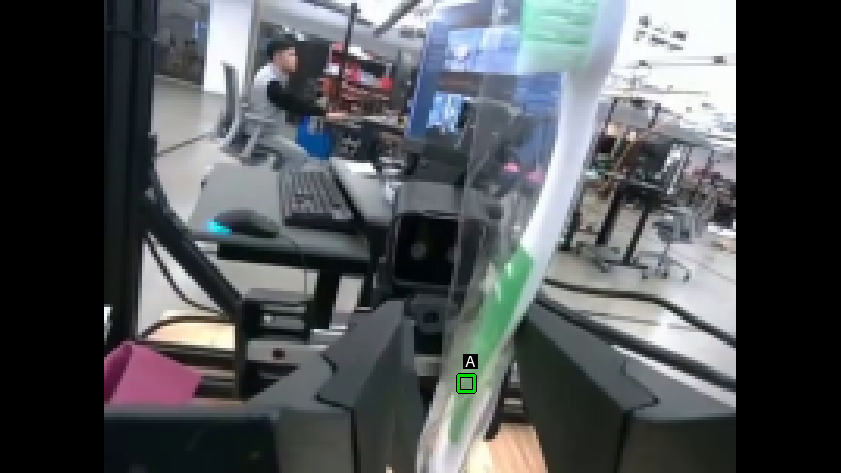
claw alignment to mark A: 0 cm right, 1 cm down.
